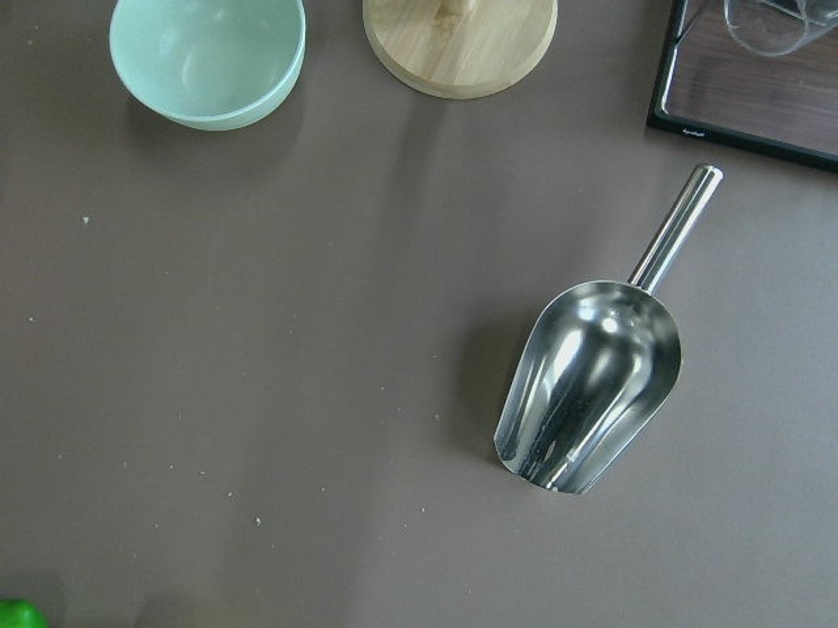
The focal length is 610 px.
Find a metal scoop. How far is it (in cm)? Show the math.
Pixel: (600, 360)
Edge pixels: (574, 288), (679, 370)
Size in pixels = √((679 - 574)² + (370 - 288)²) = 133 px
True size ≈ 8.4 cm
Depth = focal length · true size / size in pixels = 610 · 8.4 / 133 = 38.5 cm
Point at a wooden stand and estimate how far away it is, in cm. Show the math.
Pixel: (455, 49)
Edge pixels: (373, 49), (545, 49)
Size in pixels = 545 - 373 = 172 px
True size ≈ 13.1 cm
Depth = focal length · true size / size in pixels = 610 · 13.1 / 172 = 46.5 cm
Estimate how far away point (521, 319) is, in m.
0.436
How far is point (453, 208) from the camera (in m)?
0.450
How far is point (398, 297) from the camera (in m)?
0.439
